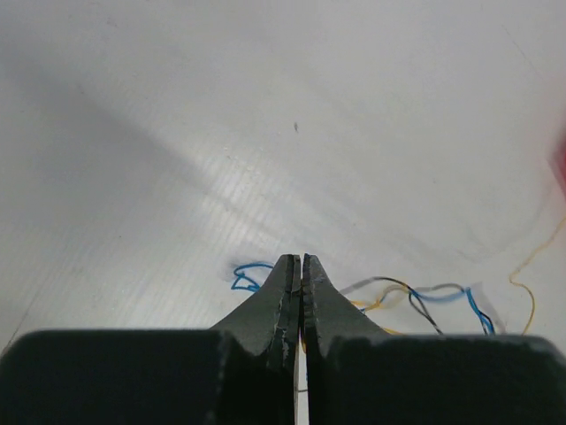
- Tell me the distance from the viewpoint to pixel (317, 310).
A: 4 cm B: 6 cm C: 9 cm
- C
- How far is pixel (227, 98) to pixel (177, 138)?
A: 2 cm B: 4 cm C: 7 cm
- B
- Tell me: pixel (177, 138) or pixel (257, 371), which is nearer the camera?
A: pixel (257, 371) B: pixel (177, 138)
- A
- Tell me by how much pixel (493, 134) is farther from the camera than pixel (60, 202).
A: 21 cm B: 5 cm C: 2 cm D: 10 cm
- D
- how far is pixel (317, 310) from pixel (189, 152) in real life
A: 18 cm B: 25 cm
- A
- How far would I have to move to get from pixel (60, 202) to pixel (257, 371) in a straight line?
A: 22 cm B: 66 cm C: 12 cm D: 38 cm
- A
